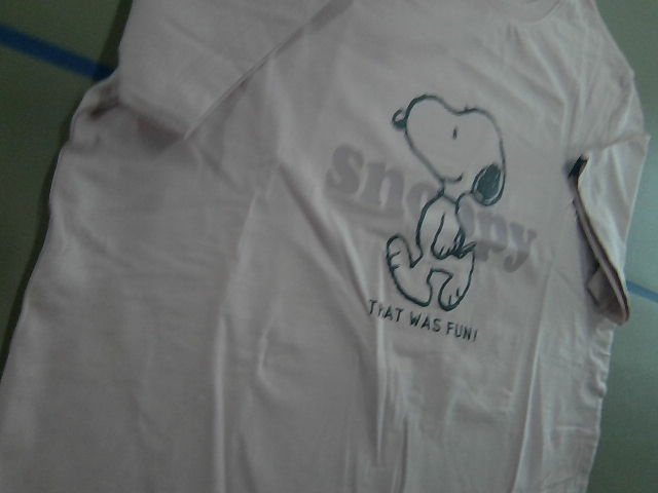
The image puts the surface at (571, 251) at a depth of 14.6 in.
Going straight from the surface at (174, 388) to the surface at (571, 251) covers 12.0 in.
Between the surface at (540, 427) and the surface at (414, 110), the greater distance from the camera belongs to the surface at (540, 427).
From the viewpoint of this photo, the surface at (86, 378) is 8.5 in away.
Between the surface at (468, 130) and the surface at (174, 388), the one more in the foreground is the surface at (174, 388).
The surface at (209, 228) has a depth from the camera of 9.5 in.
